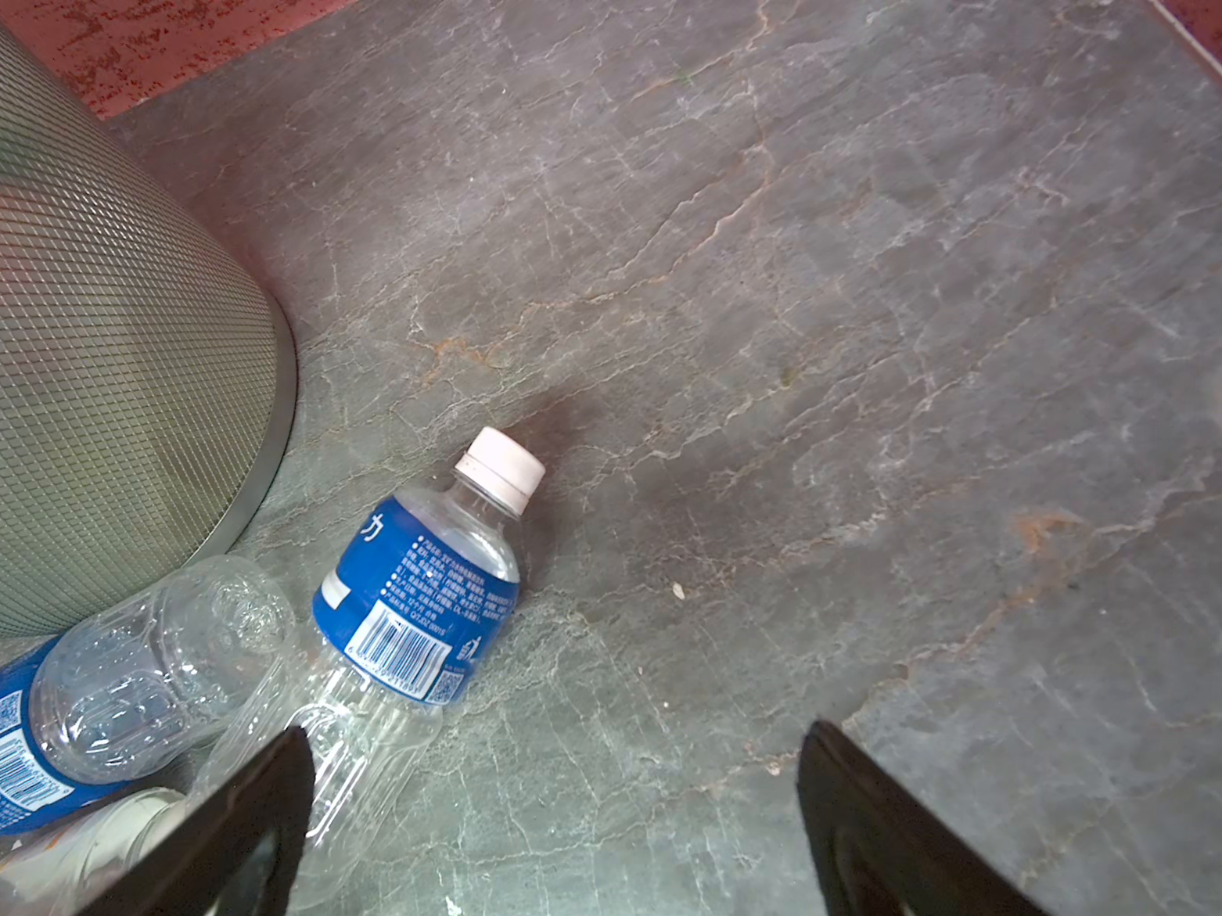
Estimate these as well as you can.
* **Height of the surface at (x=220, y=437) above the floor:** 0.037 m.
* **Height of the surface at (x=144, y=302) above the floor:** 0.087 m.
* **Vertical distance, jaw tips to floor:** 0.121 m.
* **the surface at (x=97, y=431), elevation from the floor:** 0.082 m.
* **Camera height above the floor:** 0.223 m.
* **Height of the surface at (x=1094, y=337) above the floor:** 0.000 m.
